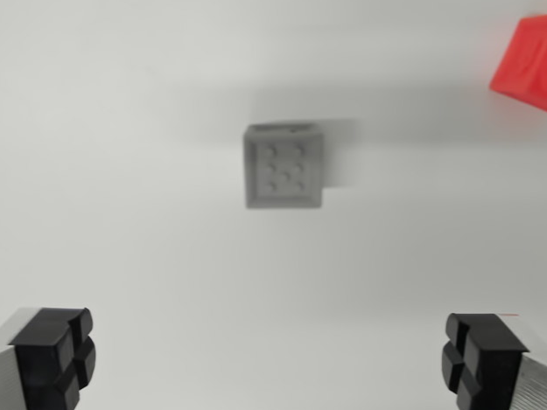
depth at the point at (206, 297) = 0.395 meters
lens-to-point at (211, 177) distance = 0.364 meters
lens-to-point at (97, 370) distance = 0.420 meters
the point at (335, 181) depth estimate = 0.362 meters
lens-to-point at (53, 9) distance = 0.332 meters
